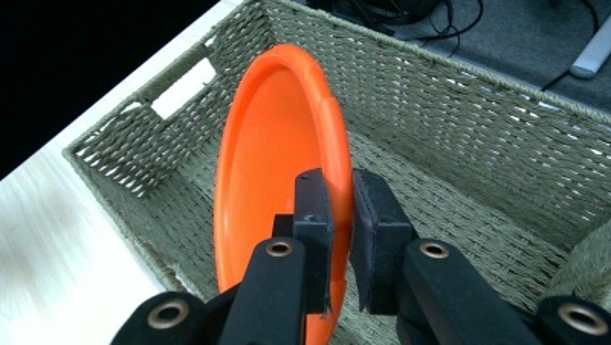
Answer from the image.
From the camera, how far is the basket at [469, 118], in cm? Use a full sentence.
The range from the camera to the basket at [469, 118] is 28 cm.
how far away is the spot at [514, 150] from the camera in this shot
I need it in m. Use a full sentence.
Along the camera's viewing axis, the spot at [514, 150] is 0.27 m out.
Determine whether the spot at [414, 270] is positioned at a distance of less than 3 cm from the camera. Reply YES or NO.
NO
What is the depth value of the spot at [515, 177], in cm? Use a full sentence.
The spot at [515, 177] lies at roughly 29 cm from the camera.
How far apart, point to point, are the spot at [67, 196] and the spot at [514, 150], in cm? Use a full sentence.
The spot at [67, 196] and the spot at [514, 150] sit about 52 cm from each other.
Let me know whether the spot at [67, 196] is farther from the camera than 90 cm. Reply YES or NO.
NO
